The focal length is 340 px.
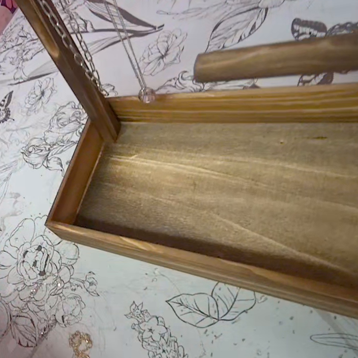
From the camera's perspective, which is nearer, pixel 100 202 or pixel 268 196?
pixel 268 196

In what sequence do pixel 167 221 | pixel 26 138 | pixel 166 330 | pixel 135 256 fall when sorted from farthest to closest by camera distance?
pixel 26 138 > pixel 167 221 > pixel 135 256 > pixel 166 330

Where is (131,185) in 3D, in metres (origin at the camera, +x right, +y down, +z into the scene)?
(-0.048, 0.006, 0.360)

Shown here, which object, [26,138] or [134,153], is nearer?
[134,153]

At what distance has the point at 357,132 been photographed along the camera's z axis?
1.101 feet

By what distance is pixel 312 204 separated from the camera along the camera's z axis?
1.026 feet

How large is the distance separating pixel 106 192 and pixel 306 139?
0.574ft

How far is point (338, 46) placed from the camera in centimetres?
19.1

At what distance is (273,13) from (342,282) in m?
0.268

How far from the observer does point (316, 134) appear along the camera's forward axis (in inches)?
13.50

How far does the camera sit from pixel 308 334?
0.888 feet

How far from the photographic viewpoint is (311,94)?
1.062 feet

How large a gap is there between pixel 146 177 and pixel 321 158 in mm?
140

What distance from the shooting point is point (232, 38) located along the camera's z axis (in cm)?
42.7

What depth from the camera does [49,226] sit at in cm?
31.5

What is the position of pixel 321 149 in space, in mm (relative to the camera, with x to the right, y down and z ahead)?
(103, -19, 335)

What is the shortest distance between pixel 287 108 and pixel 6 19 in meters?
0.630
